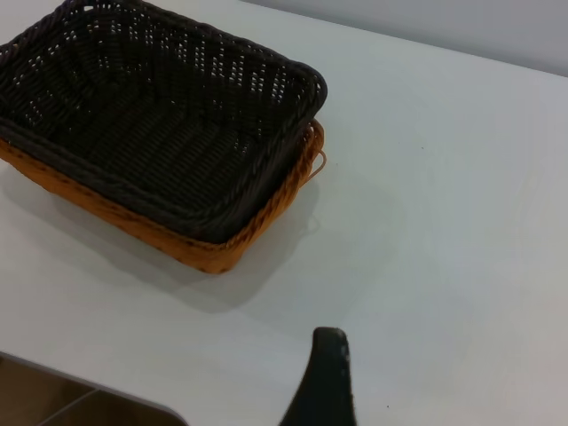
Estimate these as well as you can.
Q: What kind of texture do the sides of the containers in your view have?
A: A woven, wicker-like texture
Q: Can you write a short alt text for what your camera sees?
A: Two nested baskets sit on a white tabletop near a dark gripper.
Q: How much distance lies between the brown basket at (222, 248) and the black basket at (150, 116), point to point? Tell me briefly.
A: About 23.7 cm, straight-line.
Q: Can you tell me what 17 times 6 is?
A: 102
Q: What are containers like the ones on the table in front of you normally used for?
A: Holding or storing small items
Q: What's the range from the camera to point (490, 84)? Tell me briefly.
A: Its depth is about 71.6 cm.
